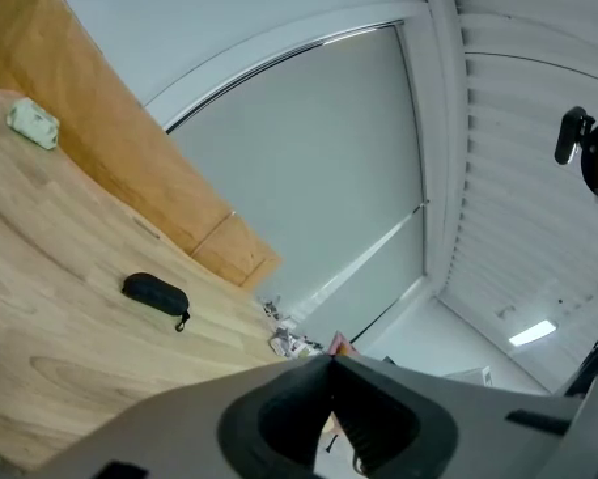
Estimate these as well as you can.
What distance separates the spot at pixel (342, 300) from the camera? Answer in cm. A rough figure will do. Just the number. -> 208
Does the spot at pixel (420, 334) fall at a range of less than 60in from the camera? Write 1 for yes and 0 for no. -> 0
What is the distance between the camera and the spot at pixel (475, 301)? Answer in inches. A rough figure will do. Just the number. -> 100
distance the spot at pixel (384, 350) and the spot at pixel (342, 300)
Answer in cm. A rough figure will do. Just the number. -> 183
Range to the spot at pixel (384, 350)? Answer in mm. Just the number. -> 2930
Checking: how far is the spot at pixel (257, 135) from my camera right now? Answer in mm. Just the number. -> 932
